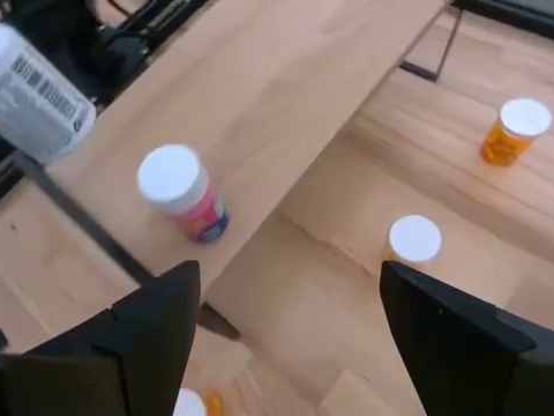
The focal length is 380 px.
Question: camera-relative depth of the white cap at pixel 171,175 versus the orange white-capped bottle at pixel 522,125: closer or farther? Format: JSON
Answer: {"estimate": "closer"}

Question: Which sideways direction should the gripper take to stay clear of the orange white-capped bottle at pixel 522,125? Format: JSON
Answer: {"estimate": "left"}

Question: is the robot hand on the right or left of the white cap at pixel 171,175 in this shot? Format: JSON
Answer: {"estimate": "right"}

